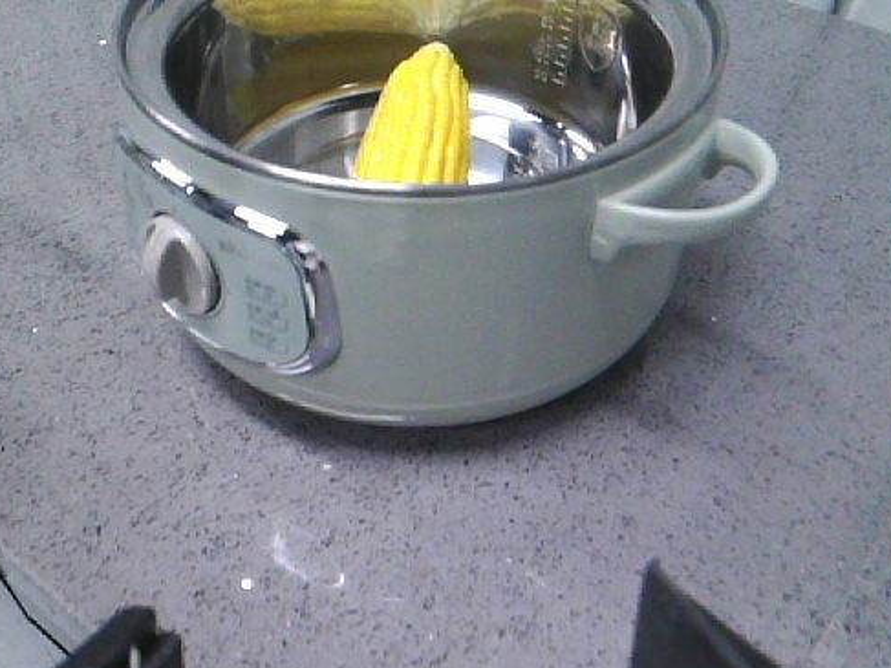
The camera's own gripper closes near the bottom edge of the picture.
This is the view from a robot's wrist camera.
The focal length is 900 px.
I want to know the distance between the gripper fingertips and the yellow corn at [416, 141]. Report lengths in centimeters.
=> 29.9 cm.
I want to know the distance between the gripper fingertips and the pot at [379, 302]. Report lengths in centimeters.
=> 21.0 cm.
